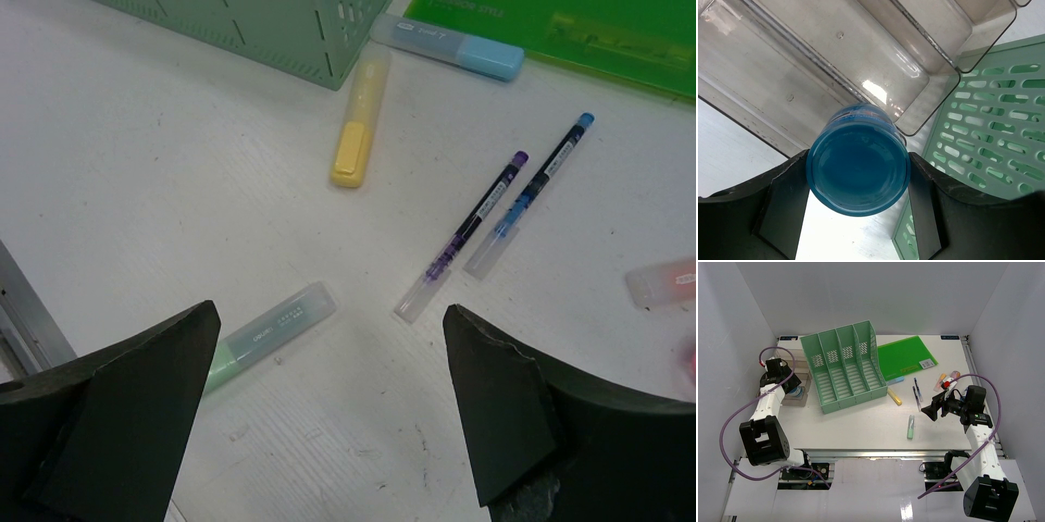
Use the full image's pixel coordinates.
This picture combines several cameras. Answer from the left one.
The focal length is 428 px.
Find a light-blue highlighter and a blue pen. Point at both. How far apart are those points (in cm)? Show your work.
Light-blue highlighter: pixel (457, 46), depth ≈ 31.3 cm
Blue pen: pixel (530, 191), depth ≈ 28.5 cm
Gap in the image plane ≈ 12.0 cm
Depth gap = 31.3 - 28.5 = 2.8 cm
Total distance = sqrt(gap in the image plane^2 + depth gap^2) = sqrt(12.0^2 + 2.8^2) = 12.3 cm
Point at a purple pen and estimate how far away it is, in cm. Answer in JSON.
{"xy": [462, 234], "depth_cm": 28.3}
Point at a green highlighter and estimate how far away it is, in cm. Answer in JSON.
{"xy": [266, 332], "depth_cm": 28.3}
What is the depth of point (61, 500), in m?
0.072
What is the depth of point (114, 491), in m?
0.085
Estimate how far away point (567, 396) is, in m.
0.073
